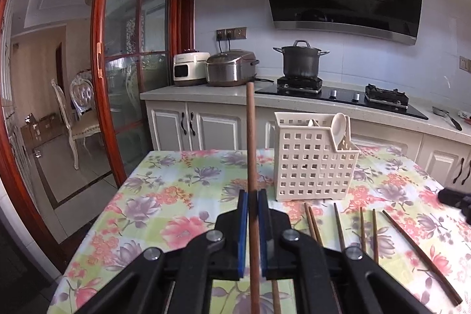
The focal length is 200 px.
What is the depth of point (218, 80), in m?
1.107
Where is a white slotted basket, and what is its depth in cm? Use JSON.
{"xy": [309, 168], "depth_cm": 33.2}
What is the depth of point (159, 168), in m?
0.471
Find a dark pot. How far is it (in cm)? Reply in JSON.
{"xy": [300, 60], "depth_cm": 90.5}
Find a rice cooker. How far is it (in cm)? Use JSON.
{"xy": [188, 66], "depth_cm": 117.4}
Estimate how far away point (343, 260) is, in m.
0.059
